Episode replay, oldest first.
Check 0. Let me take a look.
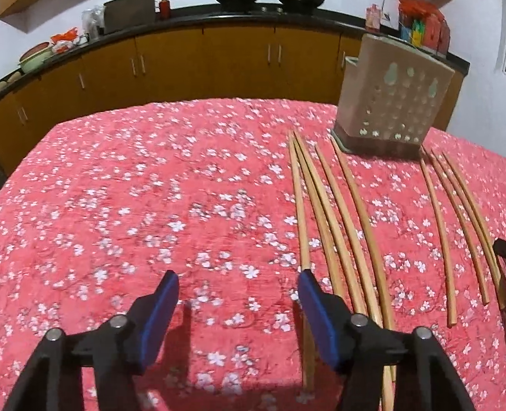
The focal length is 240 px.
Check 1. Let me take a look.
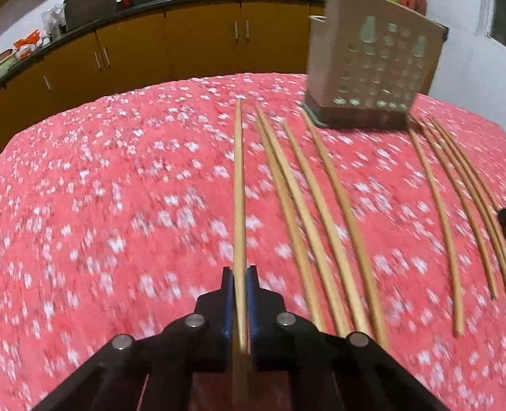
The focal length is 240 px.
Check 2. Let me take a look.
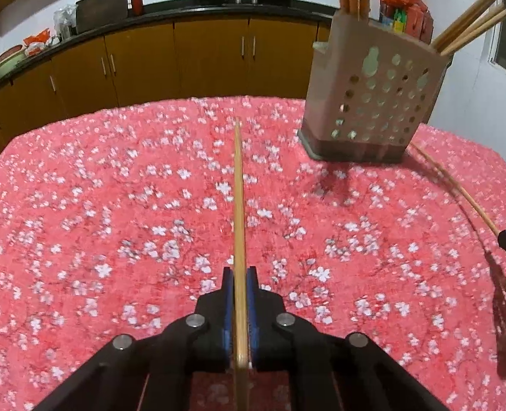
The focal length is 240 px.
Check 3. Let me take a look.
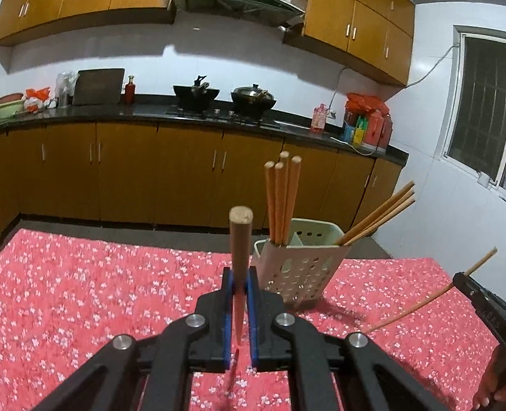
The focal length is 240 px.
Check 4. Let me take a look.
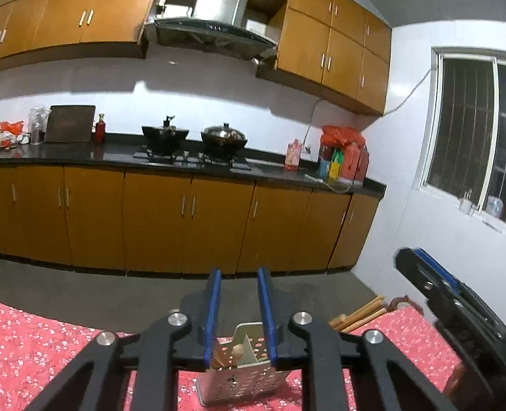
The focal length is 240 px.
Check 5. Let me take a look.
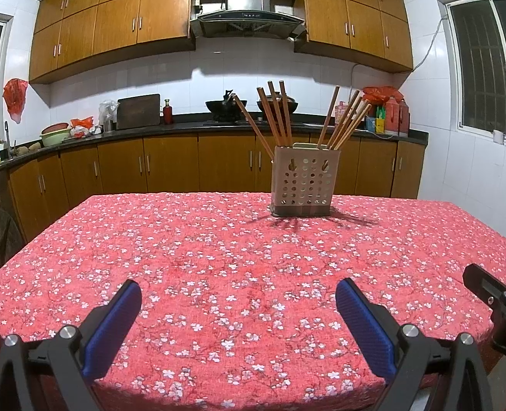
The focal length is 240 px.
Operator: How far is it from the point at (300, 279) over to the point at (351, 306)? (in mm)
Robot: ~206 millimeters
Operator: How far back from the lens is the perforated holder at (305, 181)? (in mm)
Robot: ~456 millimeters
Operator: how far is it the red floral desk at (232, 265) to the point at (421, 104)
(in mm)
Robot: ~2286 millimeters
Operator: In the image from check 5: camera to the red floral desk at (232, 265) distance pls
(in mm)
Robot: ~317 millimeters
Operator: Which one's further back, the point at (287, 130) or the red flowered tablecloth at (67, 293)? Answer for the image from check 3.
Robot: The point at (287, 130)
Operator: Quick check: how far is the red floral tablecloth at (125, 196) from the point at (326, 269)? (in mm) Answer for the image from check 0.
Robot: ~185 millimeters
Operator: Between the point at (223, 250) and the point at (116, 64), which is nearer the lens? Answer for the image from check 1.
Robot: The point at (223, 250)
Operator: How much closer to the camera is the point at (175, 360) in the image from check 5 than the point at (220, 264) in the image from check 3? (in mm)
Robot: 255 millimeters
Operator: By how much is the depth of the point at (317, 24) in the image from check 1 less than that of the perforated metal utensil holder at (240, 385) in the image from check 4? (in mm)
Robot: 91 millimeters
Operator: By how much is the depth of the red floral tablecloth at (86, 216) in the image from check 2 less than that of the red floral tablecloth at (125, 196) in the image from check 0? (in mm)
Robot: 40 millimeters
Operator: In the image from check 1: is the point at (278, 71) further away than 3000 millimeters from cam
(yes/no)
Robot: No
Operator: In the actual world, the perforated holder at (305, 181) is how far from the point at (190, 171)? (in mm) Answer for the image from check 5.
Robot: ~1212 millimeters
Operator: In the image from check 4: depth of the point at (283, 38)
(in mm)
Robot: ~1316 millimeters
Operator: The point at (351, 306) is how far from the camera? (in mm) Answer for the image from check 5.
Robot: ~94 millimeters
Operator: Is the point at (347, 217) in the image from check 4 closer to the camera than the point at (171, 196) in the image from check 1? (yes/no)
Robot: No
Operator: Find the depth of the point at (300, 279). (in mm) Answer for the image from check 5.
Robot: ~292 millimeters
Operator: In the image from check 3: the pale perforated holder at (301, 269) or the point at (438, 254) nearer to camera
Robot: The pale perforated holder at (301, 269)
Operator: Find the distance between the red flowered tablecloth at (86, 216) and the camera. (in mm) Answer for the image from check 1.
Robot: ~149 millimeters
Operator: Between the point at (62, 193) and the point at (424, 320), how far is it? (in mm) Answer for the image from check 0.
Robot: ~364 millimeters
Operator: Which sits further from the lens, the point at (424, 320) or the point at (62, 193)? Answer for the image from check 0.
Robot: The point at (62, 193)
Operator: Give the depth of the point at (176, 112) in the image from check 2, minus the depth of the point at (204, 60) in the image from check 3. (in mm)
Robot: -1259 millimeters
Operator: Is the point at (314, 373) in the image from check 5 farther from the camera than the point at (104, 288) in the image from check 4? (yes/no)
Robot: No
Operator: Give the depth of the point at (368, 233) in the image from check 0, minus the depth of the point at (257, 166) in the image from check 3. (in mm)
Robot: -1270 millimeters
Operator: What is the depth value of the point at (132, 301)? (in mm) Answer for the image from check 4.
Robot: ~1155 millimeters
